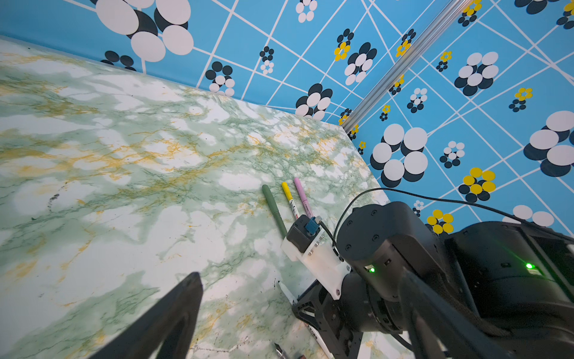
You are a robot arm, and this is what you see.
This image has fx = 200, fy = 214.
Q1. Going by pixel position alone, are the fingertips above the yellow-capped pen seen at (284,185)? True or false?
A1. false

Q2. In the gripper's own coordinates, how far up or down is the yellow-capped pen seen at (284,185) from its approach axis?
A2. 14.1 cm down

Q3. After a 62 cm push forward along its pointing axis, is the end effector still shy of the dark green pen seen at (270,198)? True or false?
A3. false

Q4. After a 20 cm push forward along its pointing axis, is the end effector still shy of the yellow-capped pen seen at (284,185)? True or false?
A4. true

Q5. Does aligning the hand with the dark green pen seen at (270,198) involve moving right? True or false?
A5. false

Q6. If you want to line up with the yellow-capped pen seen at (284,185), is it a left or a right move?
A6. left

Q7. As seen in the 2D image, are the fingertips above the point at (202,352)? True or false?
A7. true

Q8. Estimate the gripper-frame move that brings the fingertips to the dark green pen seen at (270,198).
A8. 5.3 cm left, 13.8 cm down and 26.0 cm forward

